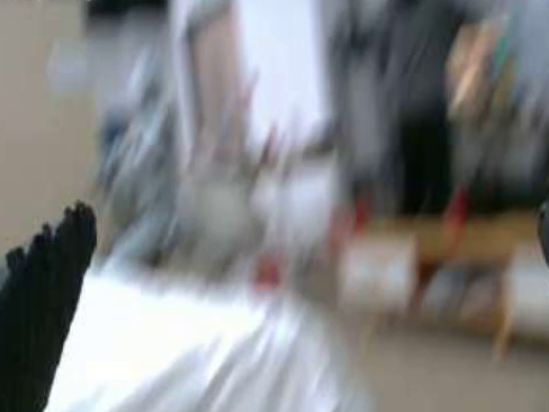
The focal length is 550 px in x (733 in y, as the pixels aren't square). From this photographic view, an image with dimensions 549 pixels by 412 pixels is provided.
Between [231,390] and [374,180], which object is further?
[374,180]

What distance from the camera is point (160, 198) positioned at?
2.927 m

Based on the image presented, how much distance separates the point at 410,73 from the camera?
300.2cm

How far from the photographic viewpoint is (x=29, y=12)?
375.8 centimetres

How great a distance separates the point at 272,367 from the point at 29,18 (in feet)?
11.279

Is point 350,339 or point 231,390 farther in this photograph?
point 350,339

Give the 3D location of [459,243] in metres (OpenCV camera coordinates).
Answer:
(0.777, 0.116, 2.272)

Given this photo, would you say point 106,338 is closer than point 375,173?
Yes

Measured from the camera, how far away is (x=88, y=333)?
1.106m

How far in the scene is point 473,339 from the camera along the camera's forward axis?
2439 mm

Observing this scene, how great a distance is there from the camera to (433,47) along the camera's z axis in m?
2.943

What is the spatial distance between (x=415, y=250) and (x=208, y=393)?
5.458ft

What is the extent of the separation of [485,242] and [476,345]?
1.274ft

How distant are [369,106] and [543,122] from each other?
1.640m

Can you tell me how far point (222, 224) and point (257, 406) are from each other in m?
2.200

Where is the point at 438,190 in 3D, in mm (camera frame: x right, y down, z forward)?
(894, -65, 2961)

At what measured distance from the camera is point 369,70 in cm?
448.4

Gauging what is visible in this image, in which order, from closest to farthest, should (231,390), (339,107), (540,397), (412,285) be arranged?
(231,390), (540,397), (412,285), (339,107)

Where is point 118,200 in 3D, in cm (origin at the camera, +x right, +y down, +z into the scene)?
(-87.5, -2.5, 307.5)

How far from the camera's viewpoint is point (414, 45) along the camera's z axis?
298.4 centimetres

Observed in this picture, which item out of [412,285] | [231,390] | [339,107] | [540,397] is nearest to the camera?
[231,390]

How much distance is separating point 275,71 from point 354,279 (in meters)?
2.458

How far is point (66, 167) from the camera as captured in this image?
3725mm
